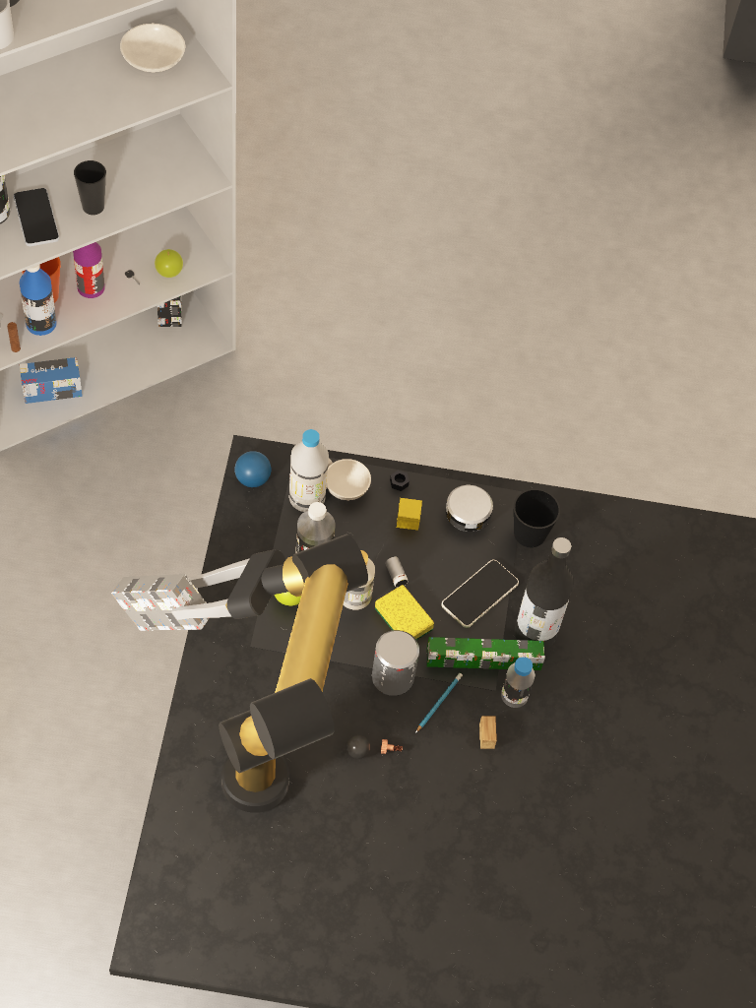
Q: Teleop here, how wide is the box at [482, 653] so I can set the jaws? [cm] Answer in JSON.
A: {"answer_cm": 5}
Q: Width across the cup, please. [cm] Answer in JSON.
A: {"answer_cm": 8}
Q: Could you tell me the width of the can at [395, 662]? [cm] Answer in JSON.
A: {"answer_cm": 7}
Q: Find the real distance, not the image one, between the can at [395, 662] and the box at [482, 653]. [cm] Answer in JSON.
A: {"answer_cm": 18}
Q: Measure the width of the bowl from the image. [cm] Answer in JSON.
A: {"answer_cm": 8}
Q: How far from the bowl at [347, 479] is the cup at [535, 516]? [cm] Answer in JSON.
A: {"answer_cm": 35}
